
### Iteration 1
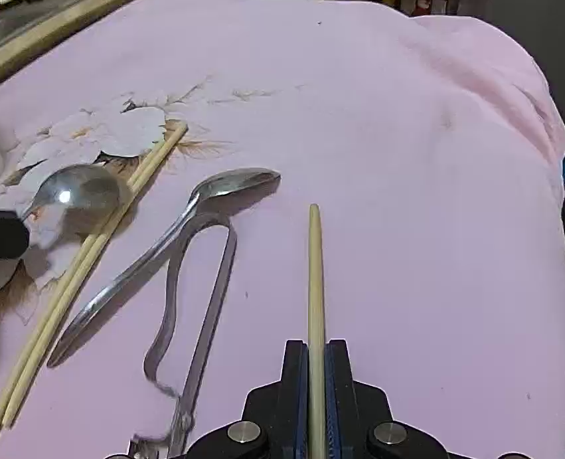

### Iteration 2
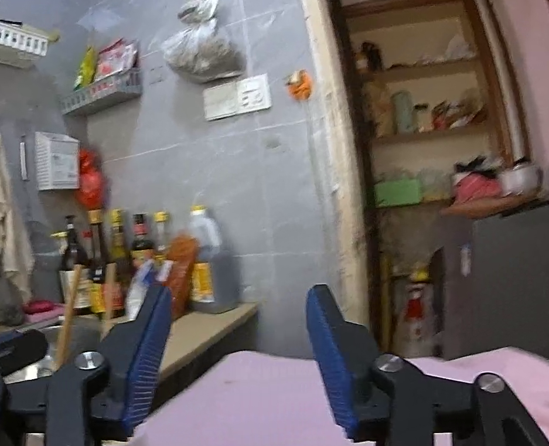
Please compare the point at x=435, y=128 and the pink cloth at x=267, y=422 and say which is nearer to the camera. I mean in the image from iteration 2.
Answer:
The pink cloth at x=267, y=422
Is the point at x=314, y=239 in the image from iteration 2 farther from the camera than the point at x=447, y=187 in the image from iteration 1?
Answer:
Yes
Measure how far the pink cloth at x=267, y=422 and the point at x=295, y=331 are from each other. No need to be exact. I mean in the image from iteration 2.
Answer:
Around 49 cm
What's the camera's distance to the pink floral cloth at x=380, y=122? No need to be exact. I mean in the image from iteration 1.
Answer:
Around 23 cm
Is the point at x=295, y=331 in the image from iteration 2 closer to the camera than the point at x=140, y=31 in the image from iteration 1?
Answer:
No
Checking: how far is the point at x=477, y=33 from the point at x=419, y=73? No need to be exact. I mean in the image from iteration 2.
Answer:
Around 46 cm
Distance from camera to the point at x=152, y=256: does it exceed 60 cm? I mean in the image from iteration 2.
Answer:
Yes
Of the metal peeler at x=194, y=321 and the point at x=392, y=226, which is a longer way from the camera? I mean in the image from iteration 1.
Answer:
The point at x=392, y=226
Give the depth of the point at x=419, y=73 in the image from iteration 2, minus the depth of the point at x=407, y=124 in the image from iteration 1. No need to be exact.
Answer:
165 cm
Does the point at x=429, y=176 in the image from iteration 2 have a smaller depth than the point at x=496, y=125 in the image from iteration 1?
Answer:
No
